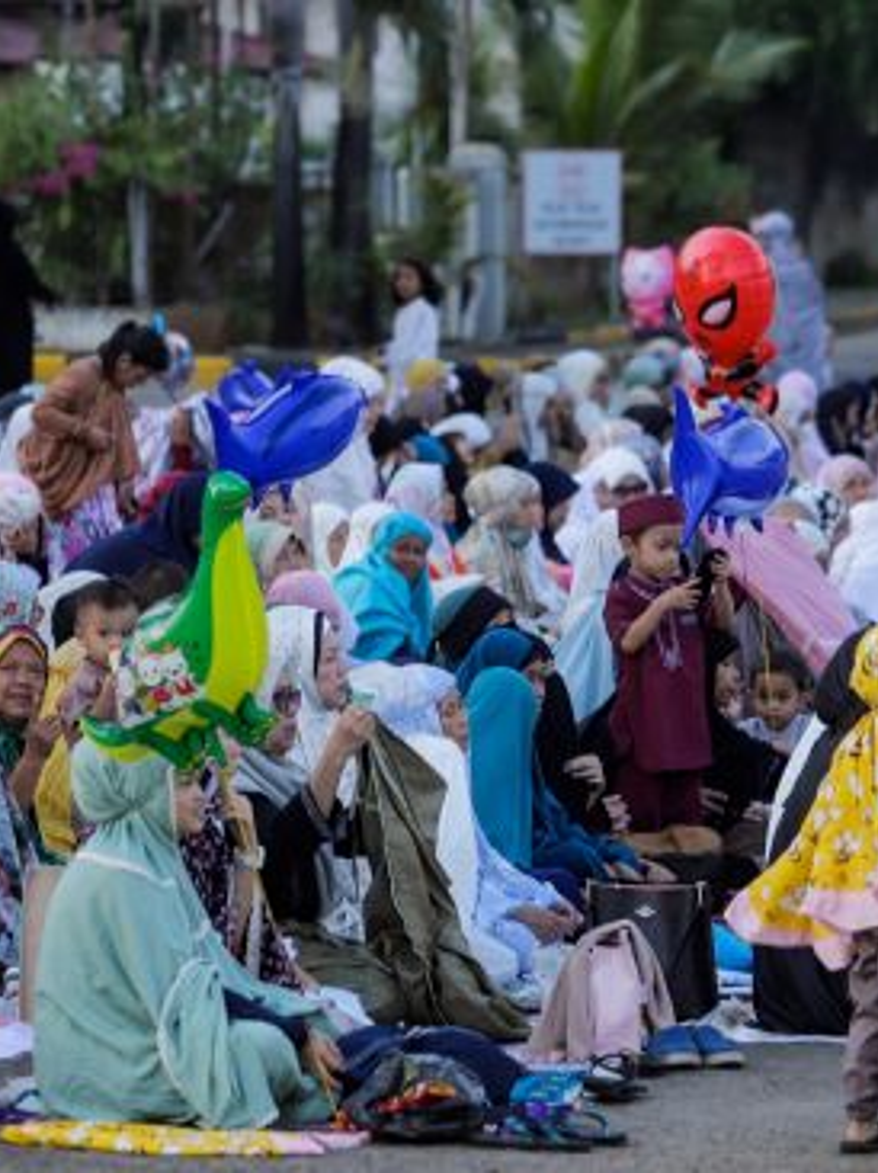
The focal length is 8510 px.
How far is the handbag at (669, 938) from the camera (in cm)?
1935.1
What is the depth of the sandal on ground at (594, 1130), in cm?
1669.4
